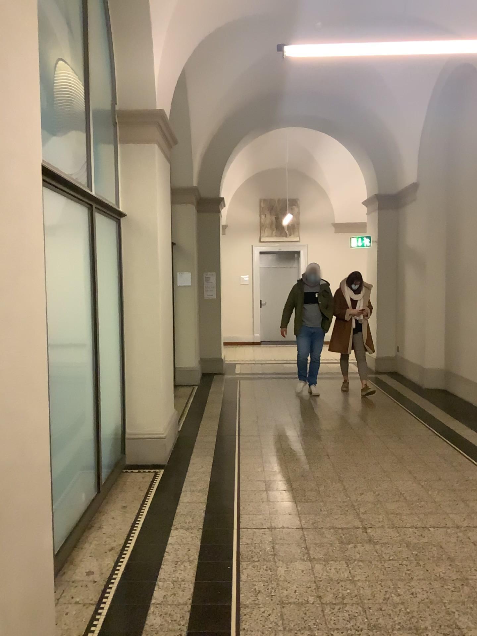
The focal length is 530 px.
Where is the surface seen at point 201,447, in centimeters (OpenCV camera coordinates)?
(-34, 129, 498)

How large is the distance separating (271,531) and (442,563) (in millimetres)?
1007

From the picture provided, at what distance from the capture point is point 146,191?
4641mm

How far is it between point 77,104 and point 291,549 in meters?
2.99

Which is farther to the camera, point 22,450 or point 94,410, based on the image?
point 94,410

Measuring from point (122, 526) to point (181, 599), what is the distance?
0.90m

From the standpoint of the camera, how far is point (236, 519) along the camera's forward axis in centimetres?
350

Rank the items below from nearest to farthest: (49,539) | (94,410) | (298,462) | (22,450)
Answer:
1. (22,450)
2. (49,539)
3. (94,410)
4. (298,462)

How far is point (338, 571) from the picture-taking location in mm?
2865

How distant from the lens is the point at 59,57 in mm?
2975

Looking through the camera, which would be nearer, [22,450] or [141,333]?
[22,450]

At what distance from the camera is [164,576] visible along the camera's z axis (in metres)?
2.82

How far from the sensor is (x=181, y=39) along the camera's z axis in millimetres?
4613

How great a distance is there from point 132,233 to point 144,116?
1.03 metres

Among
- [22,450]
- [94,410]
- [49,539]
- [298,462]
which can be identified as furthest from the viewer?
[298,462]

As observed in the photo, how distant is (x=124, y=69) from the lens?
4414 mm

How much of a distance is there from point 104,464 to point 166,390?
105cm

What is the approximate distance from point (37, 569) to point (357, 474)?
3.00 m

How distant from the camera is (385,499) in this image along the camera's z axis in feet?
12.4

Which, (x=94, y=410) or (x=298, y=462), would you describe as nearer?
(x=94, y=410)

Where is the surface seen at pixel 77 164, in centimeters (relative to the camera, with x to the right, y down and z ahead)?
(-97, -89, 320)

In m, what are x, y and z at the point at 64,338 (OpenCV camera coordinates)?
(-1.01, 0.16, 3.08)

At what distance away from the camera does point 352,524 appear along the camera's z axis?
3414mm
